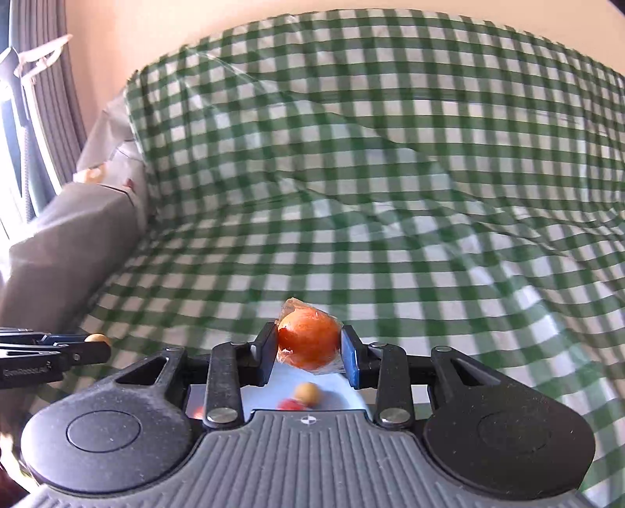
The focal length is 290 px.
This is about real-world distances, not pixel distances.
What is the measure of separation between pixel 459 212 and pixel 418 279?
6.60 inches

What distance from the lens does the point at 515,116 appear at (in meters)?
0.454

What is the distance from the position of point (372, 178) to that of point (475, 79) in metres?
0.326

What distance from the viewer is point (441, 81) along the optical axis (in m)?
0.465

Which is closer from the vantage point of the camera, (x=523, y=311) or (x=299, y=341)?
(x=299, y=341)

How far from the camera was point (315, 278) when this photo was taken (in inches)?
16.82

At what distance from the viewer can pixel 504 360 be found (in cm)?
26.9

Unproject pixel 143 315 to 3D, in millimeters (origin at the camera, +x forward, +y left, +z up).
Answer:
(391, 254, -82)

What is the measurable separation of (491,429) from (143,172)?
704 mm

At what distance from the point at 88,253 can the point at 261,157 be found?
382 mm

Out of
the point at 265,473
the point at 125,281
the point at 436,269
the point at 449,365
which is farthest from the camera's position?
the point at 125,281

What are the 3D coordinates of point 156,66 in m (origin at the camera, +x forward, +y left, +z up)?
(0.522, 0.372, 0.475)

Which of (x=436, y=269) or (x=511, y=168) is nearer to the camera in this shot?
(x=436, y=269)

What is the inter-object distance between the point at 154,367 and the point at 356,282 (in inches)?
13.88

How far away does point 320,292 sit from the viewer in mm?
404

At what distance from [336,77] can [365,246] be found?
13.35 inches

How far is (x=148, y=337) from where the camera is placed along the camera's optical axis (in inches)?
14.03

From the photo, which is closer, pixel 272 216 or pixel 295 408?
pixel 295 408

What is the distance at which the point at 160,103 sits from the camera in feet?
1.794

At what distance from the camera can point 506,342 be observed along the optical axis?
29.0 cm

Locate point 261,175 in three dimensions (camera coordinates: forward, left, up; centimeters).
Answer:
(55.7, 9.5, 17.1)

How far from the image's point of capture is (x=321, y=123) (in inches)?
20.66

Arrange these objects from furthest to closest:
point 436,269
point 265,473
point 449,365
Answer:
point 436,269, point 449,365, point 265,473
